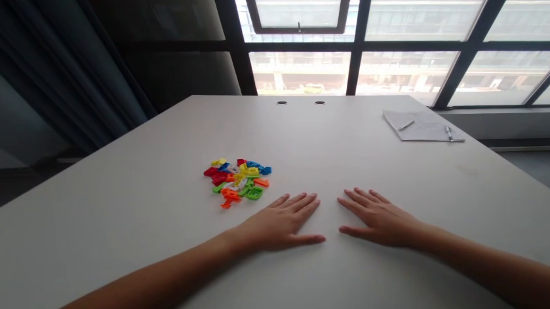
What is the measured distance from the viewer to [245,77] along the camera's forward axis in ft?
5.416

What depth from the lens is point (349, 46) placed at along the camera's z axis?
1345 mm

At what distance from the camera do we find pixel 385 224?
0.312m

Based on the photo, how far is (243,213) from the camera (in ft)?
1.470

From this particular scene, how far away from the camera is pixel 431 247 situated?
0.865 feet

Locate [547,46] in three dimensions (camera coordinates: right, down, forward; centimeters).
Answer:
(214.9, -115.6, 127.3)

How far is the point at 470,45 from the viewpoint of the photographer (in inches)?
48.25

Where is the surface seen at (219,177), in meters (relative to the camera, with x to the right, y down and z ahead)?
(-0.131, 0.078, 0.540)

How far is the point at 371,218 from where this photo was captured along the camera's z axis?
0.331 m

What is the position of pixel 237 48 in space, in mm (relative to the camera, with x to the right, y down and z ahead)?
(-239, -973, 1529)

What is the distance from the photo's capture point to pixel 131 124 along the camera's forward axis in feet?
5.952

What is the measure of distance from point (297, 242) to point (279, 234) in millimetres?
37

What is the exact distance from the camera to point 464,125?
1392mm
